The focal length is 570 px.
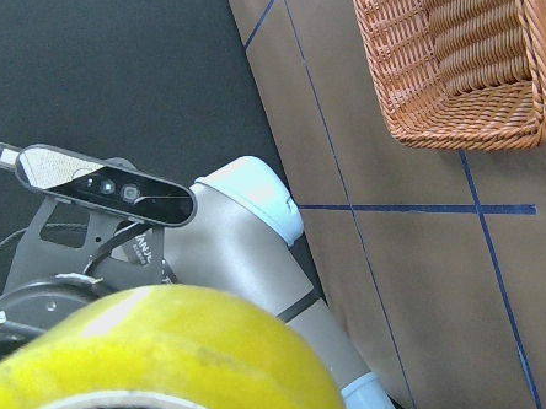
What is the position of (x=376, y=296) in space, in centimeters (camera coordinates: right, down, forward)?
(18.5, 16.4, 101.4)

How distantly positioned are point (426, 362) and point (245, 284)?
581 millimetres

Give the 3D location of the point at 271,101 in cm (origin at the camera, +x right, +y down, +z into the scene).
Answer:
(-0.4, -23.4, 128.1)

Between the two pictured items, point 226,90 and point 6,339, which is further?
point 226,90

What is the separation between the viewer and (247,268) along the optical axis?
16.16 inches

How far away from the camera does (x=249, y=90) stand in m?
1.367

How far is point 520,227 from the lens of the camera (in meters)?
0.536

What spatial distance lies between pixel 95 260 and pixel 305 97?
2.515 feet

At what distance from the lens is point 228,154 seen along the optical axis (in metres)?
1.363

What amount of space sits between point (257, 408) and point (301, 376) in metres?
0.015

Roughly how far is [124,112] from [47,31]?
0.796 ft

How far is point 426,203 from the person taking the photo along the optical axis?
709 mm

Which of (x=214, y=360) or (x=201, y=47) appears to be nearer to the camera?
(x=214, y=360)

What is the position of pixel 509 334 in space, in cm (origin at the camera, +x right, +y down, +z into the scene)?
(25.9, 14.3, 62.0)

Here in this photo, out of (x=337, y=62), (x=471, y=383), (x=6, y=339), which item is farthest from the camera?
(x=337, y=62)

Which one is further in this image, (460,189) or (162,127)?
(162,127)

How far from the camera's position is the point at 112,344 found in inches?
3.89

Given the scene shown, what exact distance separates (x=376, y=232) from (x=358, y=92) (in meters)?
0.237

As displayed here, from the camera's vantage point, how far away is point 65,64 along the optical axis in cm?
128.5

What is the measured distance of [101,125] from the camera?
1306mm

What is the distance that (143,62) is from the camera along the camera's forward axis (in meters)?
1.319

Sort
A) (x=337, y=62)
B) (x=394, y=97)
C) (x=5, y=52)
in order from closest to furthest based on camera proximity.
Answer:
(x=394, y=97) < (x=337, y=62) < (x=5, y=52)

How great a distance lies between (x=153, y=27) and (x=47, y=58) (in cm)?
24.5
